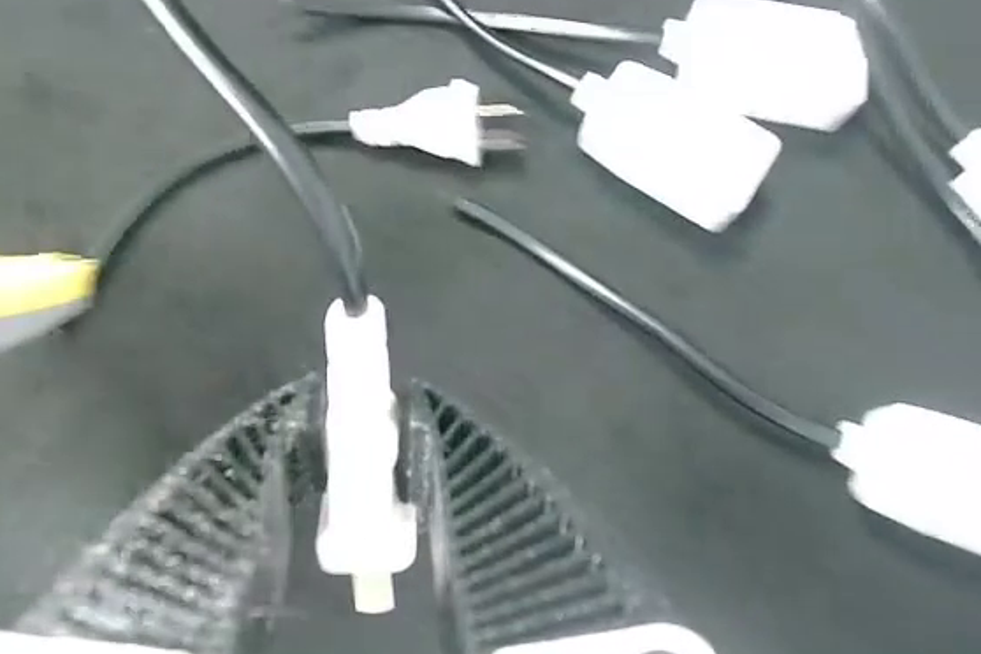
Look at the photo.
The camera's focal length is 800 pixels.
Does the left half of the photo contain more or less of the sockets located at <674, 152> than the right half?
less
If you listed the objects in the order a Hebrew reader scans a line, which comes first, the white plug located at <361, 452> or the sockets located at <674, 152>?
the sockets
To drag a selection box from the center of the white plug located at <361, 452> to the center of the sockets located at <674, 152> in top-origin pixel coordinates, would the y displacement be positive or negative?
negative
To drag a selection box from the center of the sockets located at <674, 152> to the center of the white plug located at <361, 452> in top-origin pixel coordinates, would the y displacement be positive or negative?
positive
